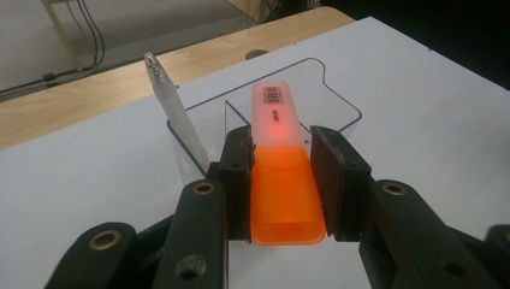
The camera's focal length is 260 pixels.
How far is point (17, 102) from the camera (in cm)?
31.2
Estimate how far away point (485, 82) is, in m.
0.40
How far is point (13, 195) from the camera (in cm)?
22.1
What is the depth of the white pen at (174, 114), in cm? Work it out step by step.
True size ≈ 1.1 cm
Edges: (167, 118), (184, 110)
Size in pixels = √((184 - 167)² + (118 - 110)²) = 19 px
Distance = focal length · true size / size in pixels = 260 · 1.1 / 19 = 15.1 cm
